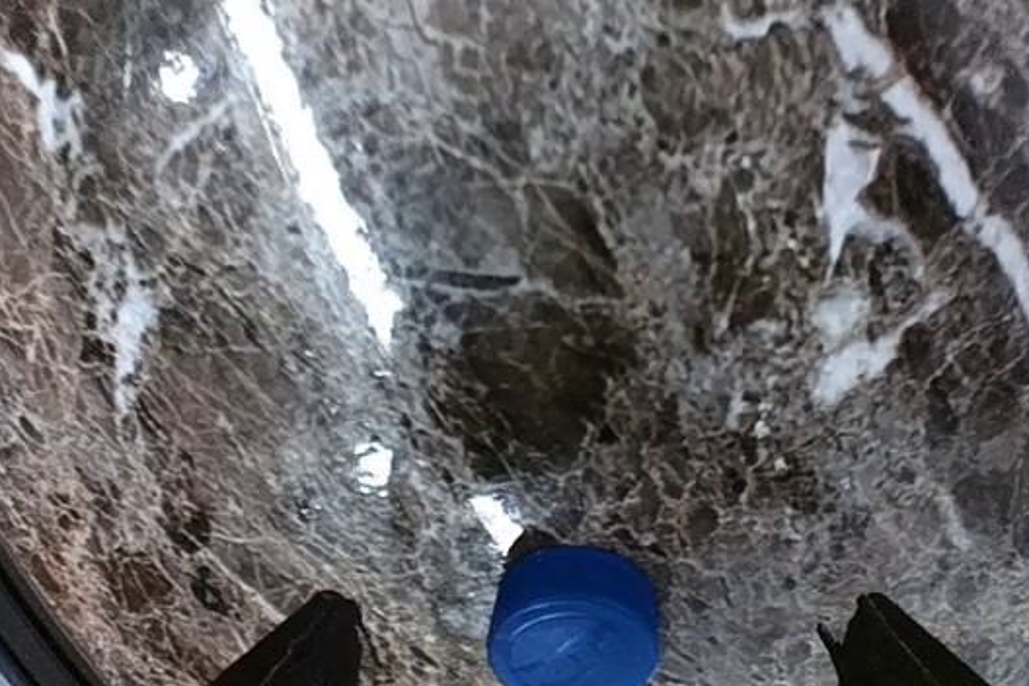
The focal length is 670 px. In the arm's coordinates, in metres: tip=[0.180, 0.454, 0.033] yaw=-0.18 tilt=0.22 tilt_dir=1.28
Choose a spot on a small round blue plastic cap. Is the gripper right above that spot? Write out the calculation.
Small round blue plastic cap: at (571, 636)
Where the gripper would land: (601, 612)
Offset right in the image ≈ -0.005 m
Offset up in the image ≈ -0.005 m
Image right, in the arm's axes = (cos(yaw), sin(yaw)) = (cos(-0.18), sin(-0.18)) = (0.984, -0.179)
Image up, in the arm's axes = (-sin(yaw), cos(yaw)) = (0.179, 0.984)
Move = offset right · image right + offset up · image up = -0.005 · (0.984, -0.179) + (-0.005) · (0.179, 0.984) = (-0.006, -0.004) m
Target = tip + move = (0.180, 0.454) + (-0.006, -0.004) = (0.174, 0.450) m
Distance to move = √((-0.006)² + (-0.004)²) = 0.007 m
Lined up (within 0.02 m)? 0.007 < 0.02, so yes
